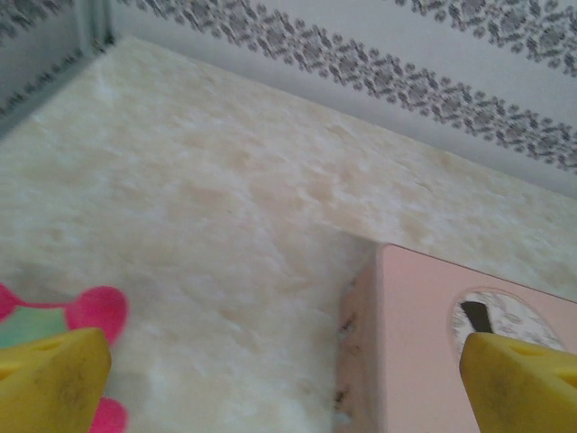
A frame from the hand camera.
Please tell me the depth of the pink-and-green toy @ column 95, row 311 as seen from the camera. Report lengths in cm. Digits only. Answer: 23.3
Can you tell if point column 190, row 16 is more than 100 centimeters away from the camera? Answer: no
Tell me the distance between the camera and point column 453, row 24. Report lengths in cm. Digits only. Answer: 48.8
Is point column 440, row 341 nearer than 10 centimeters to the camera or not? Answer: no
how about point column 559, row 93, is it farther than 20 centimeters from the camera Answer: yes
Work out how far point column 508, row 277 is from the camera's viewpoint. Report lengths in cm. Digits only. Answer: 45.9
Estimate the distance between the camera and point column 541, row 270. Report lengths in cm. Digits only. Answer: 48.7
